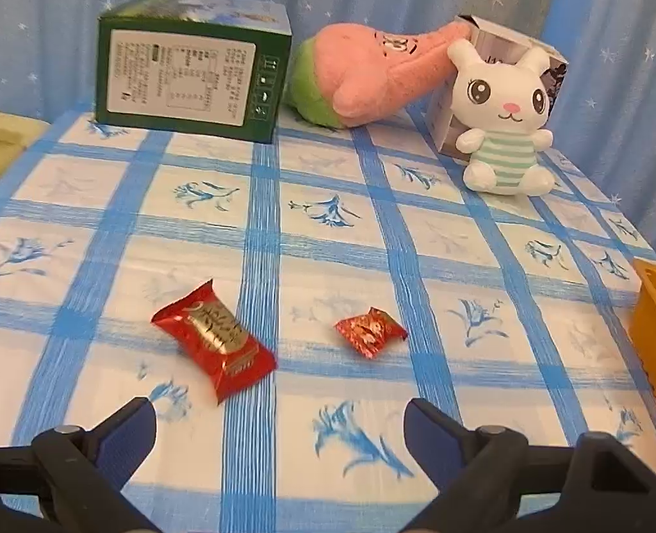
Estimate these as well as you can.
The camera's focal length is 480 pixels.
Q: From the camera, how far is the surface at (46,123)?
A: About 87.7 cm.
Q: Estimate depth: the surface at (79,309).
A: About 28.2 cm.
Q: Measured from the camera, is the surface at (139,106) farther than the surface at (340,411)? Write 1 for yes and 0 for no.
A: 1
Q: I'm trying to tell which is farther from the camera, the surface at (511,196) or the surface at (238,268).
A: The surface at (511,196).
